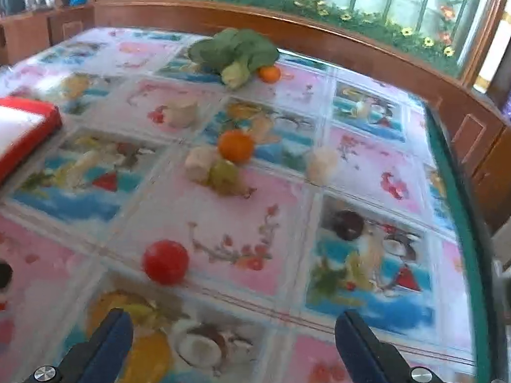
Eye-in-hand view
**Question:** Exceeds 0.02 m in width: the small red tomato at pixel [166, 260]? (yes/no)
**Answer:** Yes

